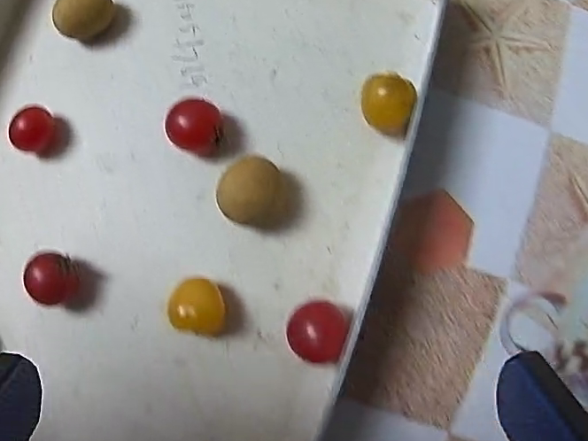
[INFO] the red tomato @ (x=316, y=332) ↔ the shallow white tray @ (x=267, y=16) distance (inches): 5
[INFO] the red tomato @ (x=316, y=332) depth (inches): 7
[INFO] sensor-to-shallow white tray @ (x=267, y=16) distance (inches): 9
